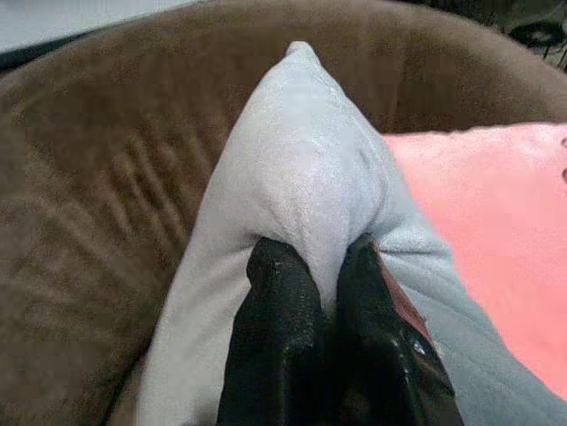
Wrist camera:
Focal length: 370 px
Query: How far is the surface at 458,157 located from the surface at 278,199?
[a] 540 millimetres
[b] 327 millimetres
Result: b
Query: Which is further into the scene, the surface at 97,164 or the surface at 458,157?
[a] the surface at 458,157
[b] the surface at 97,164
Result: b
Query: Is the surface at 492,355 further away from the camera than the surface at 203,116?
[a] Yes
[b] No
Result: b
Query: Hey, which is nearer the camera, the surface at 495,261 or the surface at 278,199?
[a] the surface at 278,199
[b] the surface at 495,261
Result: a
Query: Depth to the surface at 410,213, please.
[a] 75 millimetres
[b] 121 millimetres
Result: b
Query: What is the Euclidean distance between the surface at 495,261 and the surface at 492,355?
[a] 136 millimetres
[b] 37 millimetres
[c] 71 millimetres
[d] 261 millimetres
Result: d
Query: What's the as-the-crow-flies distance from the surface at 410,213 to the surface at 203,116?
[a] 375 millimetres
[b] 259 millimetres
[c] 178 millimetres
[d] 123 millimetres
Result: a
